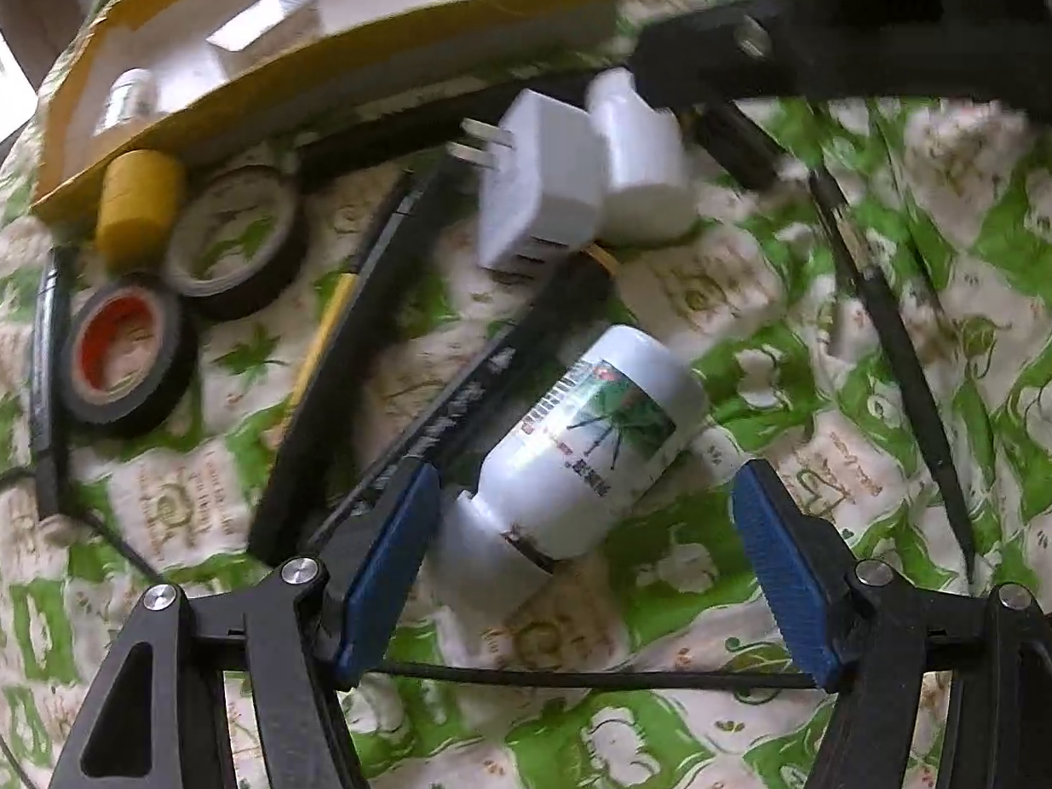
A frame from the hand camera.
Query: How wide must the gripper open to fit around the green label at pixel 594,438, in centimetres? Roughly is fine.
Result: About 3 centimetres
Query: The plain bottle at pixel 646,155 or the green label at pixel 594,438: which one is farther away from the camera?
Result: The plain bottle
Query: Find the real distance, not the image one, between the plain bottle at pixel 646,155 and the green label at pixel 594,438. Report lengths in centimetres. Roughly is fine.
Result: About 9 centimetres
